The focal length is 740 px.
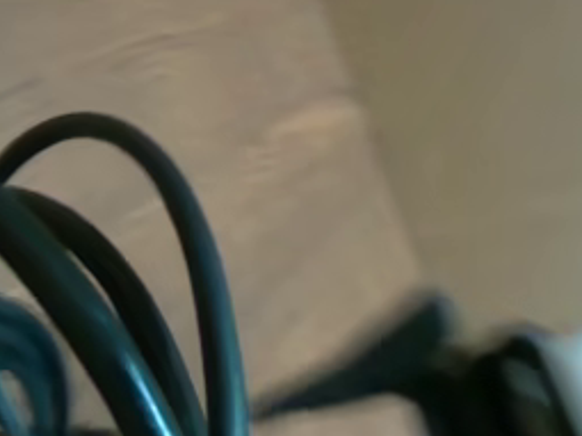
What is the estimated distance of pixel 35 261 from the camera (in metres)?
0.075

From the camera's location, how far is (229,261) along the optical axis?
65.0cm

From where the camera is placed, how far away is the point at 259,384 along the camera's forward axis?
64.7 cm

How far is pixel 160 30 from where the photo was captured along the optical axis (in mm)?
647

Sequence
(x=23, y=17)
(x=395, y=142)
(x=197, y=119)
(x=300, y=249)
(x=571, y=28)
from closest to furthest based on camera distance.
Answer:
(x=23, y=17) < (x=197, y=119) < (x=300, y=249) < (x=571, y=28) < (x=395, y=142)

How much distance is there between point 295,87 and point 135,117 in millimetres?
274

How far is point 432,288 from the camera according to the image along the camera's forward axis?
1016mm

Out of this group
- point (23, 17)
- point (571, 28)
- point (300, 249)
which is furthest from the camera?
point (571, 28)

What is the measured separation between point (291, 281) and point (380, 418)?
206mm

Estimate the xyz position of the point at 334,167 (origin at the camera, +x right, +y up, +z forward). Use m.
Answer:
(0.048, 0.056, 0.862)

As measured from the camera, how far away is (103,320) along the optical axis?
7.2cm

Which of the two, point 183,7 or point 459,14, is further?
point 459,14

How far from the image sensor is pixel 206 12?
2.341ft

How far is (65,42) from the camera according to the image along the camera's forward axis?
1.783 ft

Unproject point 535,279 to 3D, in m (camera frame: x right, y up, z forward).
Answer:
(0.306, -0.079, 0.955)

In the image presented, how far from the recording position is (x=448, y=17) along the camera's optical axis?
2.893ft

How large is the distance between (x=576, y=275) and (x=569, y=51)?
270mm

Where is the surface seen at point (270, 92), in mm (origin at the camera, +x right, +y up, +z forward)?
(-23, 129, 780)

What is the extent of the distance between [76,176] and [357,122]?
1.610 feet

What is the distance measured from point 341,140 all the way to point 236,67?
0.204 m

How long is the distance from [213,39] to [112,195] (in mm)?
228

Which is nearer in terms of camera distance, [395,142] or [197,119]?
[197,119]

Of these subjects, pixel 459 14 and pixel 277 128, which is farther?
pixel 459 14
